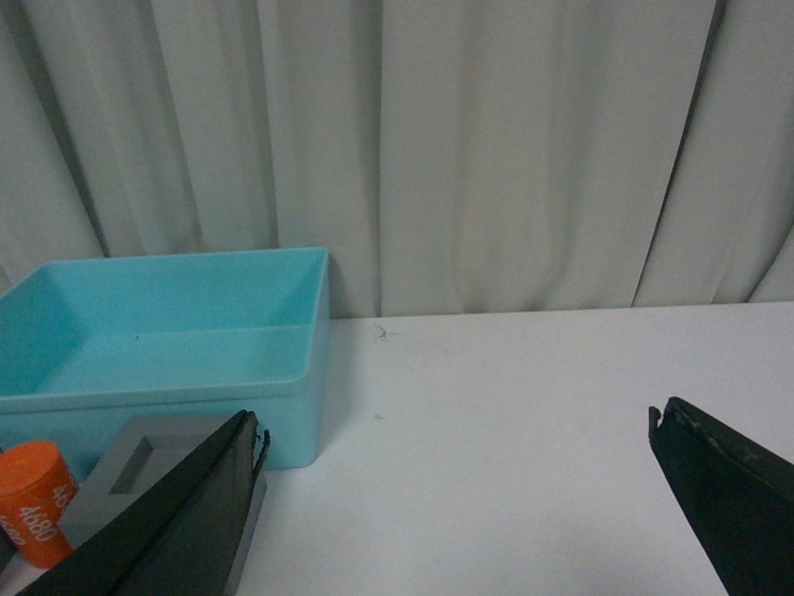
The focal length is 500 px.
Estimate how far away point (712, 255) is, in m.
0.58
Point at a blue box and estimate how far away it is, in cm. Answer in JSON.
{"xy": [112, 340], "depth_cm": 58.4}
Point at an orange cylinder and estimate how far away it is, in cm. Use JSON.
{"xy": [37, 481], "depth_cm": 31.5}
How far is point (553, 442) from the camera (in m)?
0.44
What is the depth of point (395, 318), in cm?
61.5
